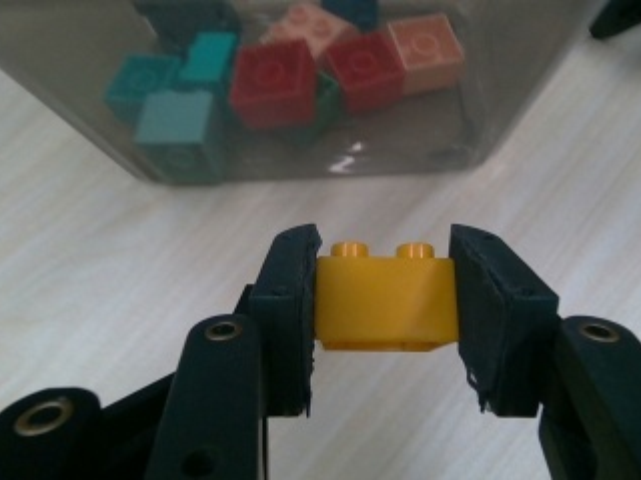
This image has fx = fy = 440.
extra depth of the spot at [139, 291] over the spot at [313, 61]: 0.067 meters
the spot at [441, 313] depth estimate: 0.091 meters
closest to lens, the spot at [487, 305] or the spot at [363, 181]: the spot at [487, 305]
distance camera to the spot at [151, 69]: 0.143 meters
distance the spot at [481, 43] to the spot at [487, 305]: 0.092 meters
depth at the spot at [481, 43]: 0.131 meters
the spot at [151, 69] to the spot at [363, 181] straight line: 0.111 meters
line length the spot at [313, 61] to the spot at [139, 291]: 0.134 meters
